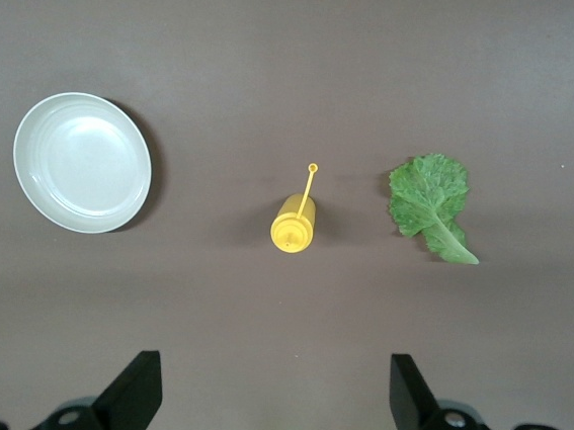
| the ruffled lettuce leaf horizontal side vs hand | right |
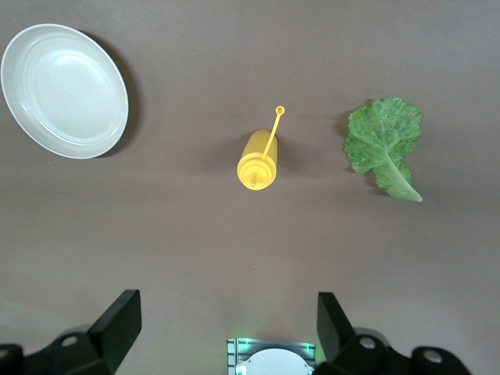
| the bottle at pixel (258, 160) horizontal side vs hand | right |
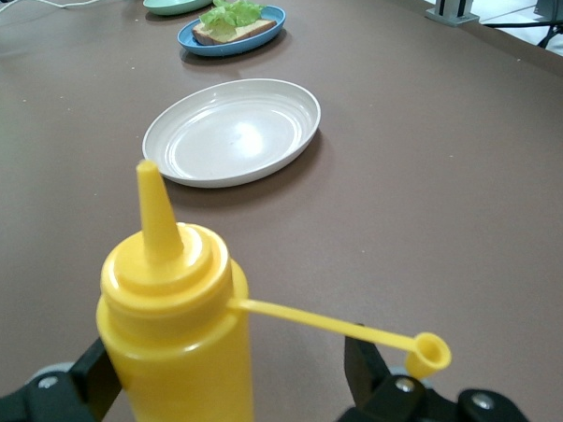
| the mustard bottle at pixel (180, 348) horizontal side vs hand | left |
